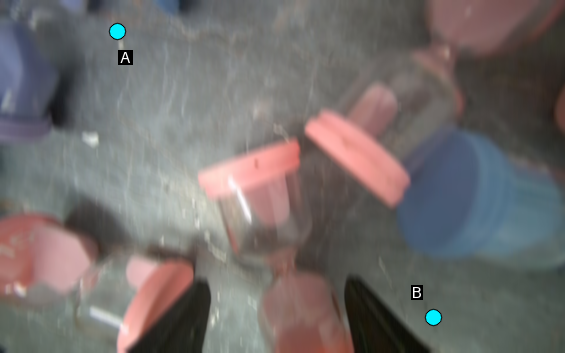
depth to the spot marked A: 0.11 m
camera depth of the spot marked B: 0.10 m
